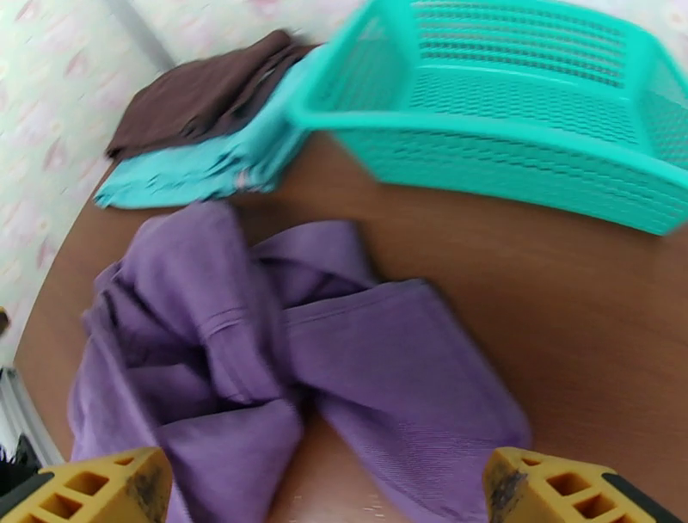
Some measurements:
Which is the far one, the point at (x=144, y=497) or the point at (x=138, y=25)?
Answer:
Farther: the point at (x=138, y=25)
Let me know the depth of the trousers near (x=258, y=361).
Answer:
About 19.9 cm.
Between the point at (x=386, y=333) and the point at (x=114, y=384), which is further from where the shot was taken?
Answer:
The point at (x=386, y=333) is deeper.
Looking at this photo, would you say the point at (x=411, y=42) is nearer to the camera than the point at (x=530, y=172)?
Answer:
nope
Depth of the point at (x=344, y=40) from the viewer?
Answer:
26.1 cm from the camera.
